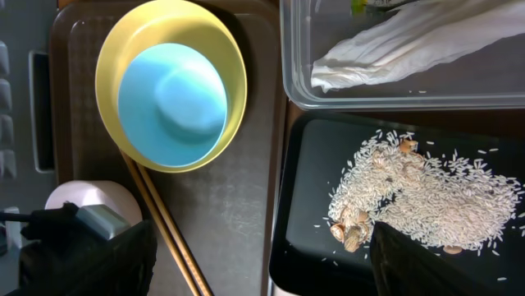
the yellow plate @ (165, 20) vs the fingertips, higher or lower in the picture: higher
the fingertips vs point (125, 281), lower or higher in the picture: higher
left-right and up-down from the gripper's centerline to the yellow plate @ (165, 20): left by 10.6 cm and up by 7.6 cm
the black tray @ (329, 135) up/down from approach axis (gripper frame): down by 3.3 cm
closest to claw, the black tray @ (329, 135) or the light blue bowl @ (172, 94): the black tray
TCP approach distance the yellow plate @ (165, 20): 24.9 cm
